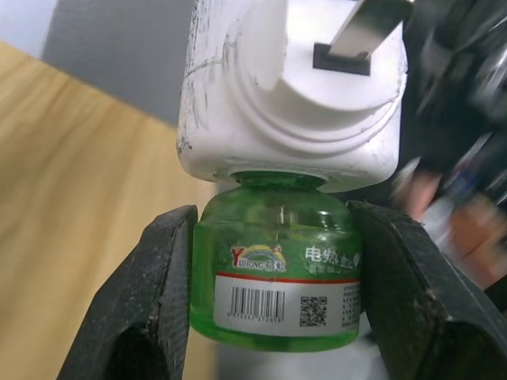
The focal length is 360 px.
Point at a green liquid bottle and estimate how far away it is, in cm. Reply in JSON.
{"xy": [276, 271], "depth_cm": 7.6}
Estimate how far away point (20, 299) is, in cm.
22.6
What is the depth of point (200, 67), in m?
0.084
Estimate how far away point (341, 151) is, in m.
0.077
